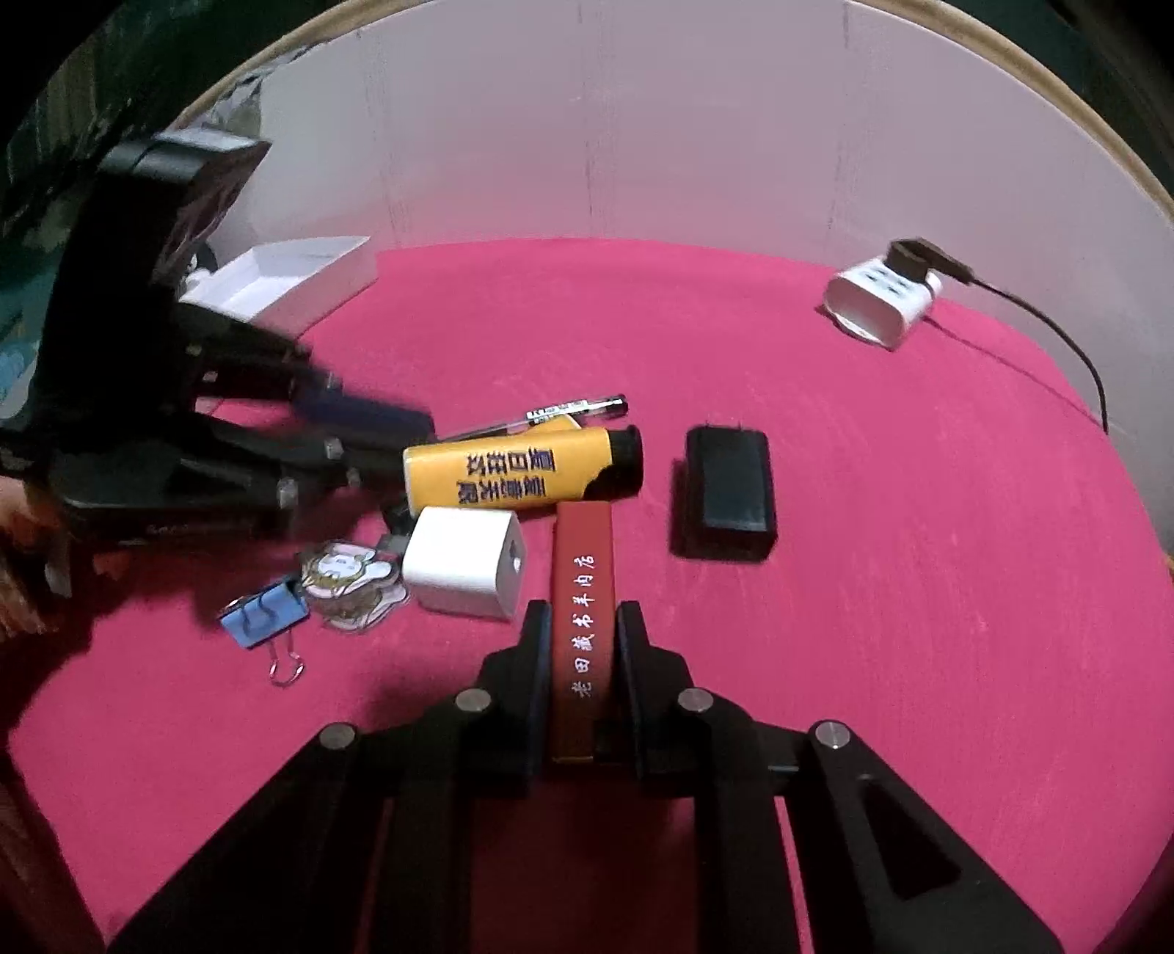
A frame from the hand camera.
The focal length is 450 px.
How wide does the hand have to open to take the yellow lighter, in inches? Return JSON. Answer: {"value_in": 1.0}
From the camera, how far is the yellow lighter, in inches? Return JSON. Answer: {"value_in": 5.8}
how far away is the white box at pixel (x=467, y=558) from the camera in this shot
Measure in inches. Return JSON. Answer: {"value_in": 4.7}
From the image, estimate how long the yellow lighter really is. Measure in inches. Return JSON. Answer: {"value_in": 3.1}
